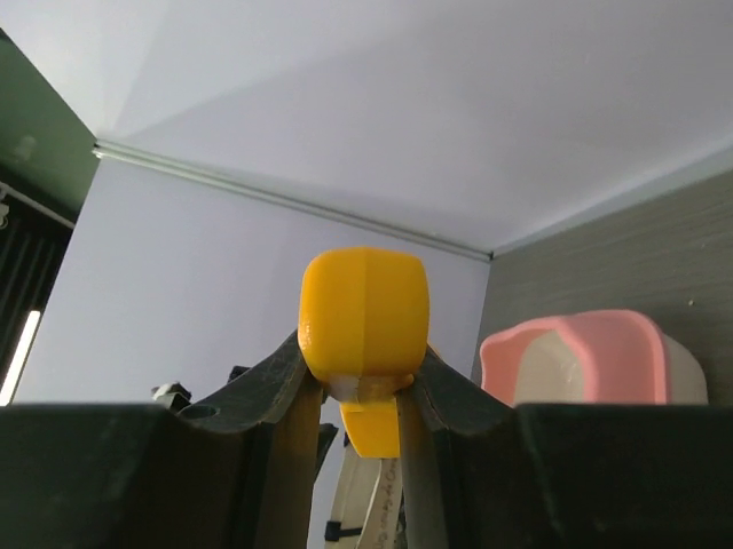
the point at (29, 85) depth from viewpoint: 228.9 centimeters
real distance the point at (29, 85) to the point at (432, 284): 245.7 centimeters
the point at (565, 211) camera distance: 78.7 centimeters
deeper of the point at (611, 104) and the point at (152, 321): the point at (152, 321)
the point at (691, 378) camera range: 43.9 centimeters
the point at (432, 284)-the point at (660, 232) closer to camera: the point at (660, 232)
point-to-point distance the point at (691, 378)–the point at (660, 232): 21.4 centimeters
